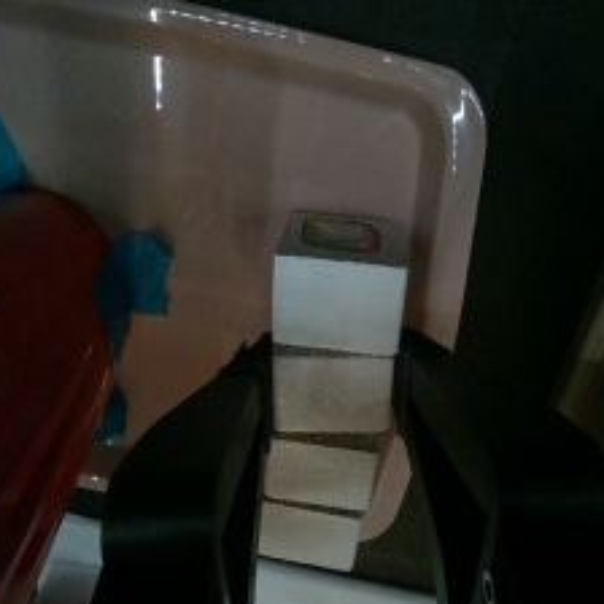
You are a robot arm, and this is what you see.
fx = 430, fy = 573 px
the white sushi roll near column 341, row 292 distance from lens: 119 millimetres.
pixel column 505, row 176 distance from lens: 140 millimetres.
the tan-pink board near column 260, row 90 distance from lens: 137 millimetres.
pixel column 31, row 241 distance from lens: 123 millimetres.
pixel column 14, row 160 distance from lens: 144 millimetres.
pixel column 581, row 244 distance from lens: 144 millimetres.
